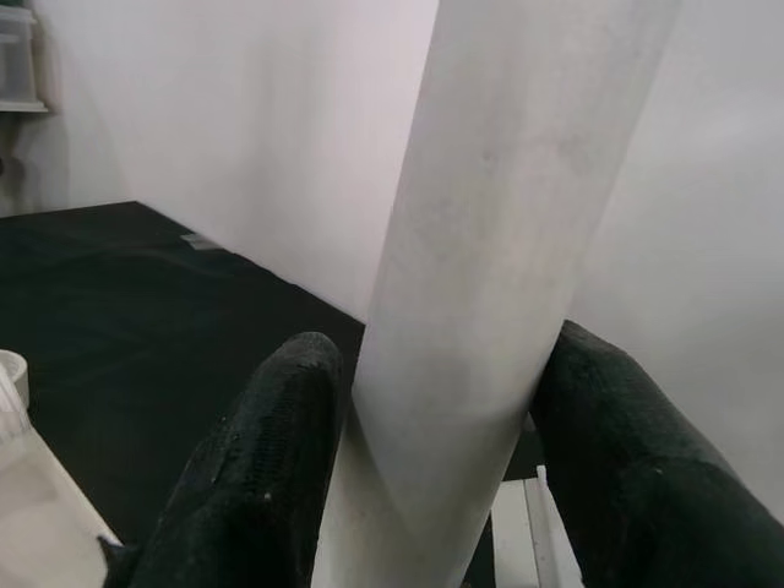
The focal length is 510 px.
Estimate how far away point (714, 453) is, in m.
0.061
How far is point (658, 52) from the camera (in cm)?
6.4
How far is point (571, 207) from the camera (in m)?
0.067
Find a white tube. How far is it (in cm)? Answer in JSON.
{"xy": [534, 85], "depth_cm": 6.1}
